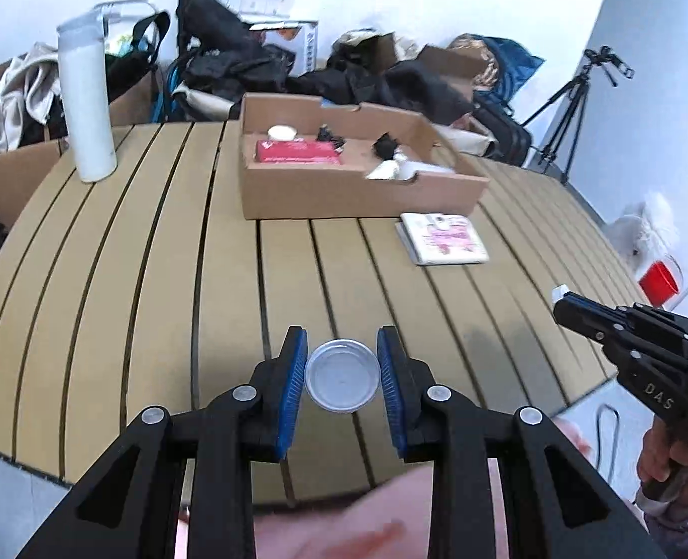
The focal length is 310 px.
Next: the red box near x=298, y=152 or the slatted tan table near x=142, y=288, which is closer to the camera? the slatted tan table
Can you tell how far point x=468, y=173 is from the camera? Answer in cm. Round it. about 39 centimetres
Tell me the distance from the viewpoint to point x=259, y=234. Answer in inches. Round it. about 12 inches
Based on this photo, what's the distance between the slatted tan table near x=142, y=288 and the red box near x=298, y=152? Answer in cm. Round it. about 23 centimetres
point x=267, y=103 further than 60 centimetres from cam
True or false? false
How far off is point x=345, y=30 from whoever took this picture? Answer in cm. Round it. about 74 centimetres
